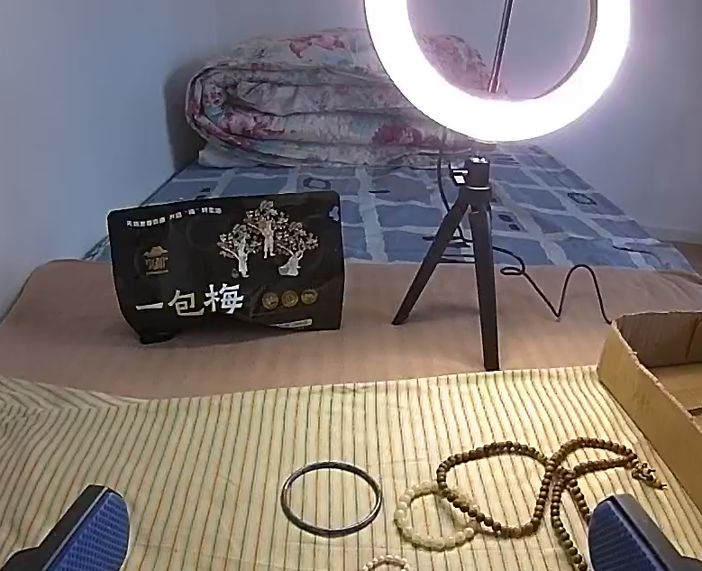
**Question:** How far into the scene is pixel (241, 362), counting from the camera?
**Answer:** approximately 529 mm

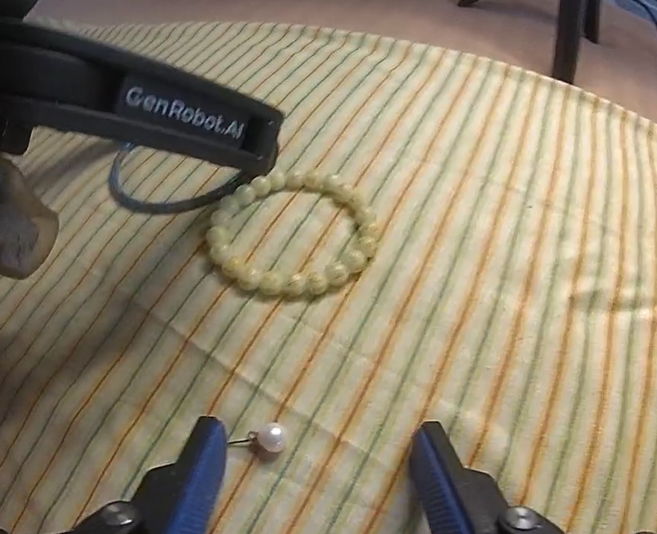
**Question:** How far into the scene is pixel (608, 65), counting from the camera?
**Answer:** approximately 272 mm

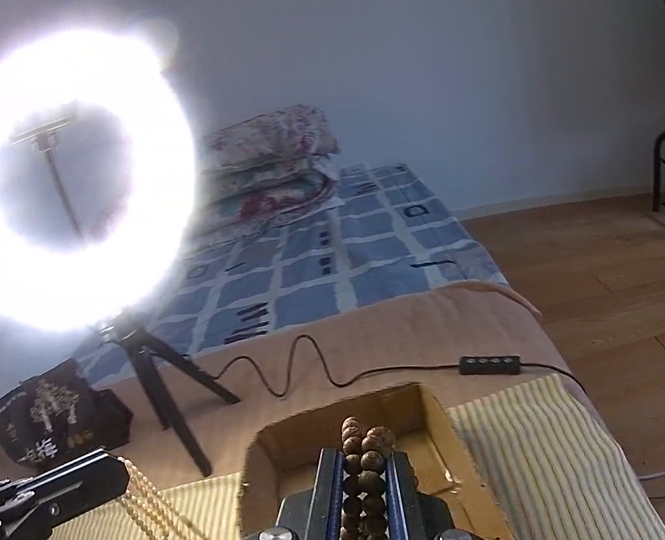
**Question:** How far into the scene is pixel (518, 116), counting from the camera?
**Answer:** approximately 1465 mm

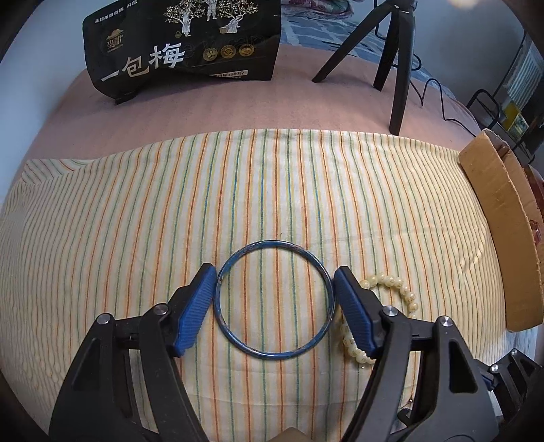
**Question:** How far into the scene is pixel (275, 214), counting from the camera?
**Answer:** approximately 134 mm

